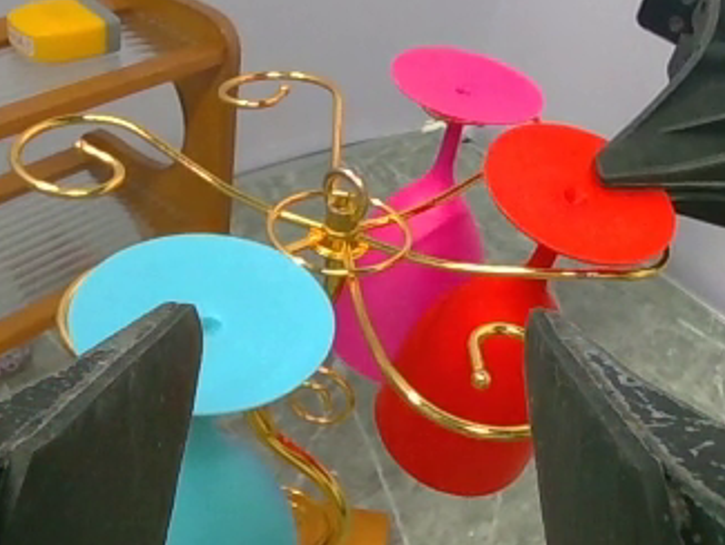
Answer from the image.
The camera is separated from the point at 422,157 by 102.8 centimetres.
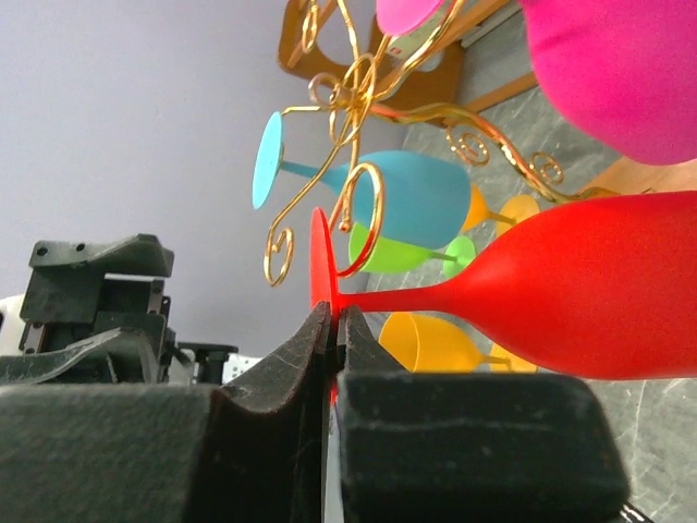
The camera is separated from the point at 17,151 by 66.4 centimetres.
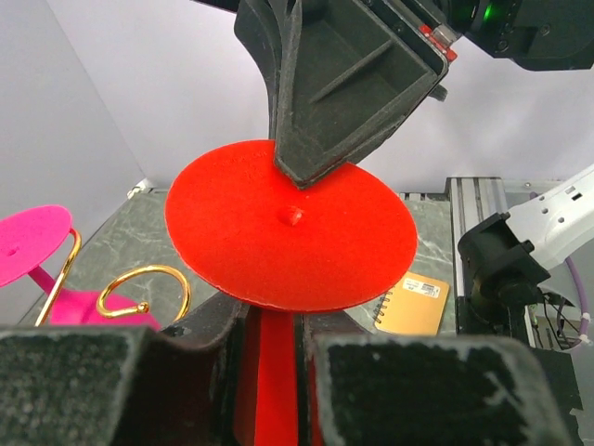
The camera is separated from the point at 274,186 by 11.7 centimetres.
